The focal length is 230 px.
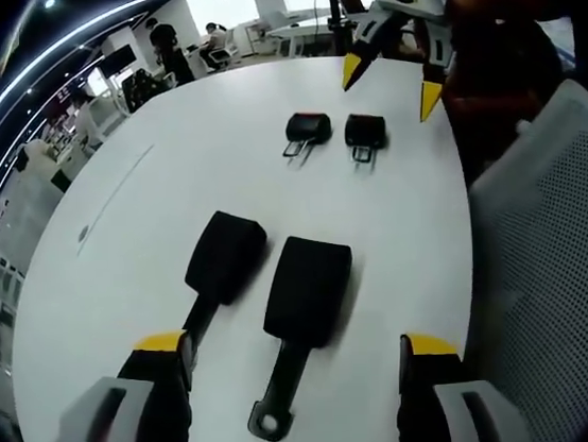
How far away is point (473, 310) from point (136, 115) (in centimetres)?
111.8

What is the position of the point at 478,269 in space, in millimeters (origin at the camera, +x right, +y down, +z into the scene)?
(173, 44, 155)

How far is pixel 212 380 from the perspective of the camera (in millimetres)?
139

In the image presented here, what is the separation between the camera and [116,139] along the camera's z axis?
0.586 metres

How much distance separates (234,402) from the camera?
127mm

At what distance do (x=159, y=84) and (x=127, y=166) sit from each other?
263.9 centimetres

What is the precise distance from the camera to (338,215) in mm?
206

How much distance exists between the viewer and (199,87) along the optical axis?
0.612m

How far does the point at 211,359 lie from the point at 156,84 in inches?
121.63

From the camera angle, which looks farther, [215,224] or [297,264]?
[215,224]

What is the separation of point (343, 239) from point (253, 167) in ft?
0.490

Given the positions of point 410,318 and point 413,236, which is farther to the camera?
point 413,236

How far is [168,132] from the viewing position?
43.1cm

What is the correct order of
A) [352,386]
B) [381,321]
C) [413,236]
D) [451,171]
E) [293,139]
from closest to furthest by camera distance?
[352,386], [381,321], [413,236], [451,171], [293,139]

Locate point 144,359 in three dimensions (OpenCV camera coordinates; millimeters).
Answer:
(-63, 57, 65)

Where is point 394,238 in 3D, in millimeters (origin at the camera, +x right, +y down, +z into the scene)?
(86, 15, 180)

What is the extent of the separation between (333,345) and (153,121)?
27.95 inches

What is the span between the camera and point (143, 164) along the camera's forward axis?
1.221 ft

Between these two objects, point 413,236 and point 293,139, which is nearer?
point 413,236

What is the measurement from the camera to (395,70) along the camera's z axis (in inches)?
15.65

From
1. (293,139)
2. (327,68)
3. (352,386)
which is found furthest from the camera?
(327,68)

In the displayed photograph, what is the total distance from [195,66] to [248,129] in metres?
3.793

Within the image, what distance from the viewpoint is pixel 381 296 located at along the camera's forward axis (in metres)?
0.155
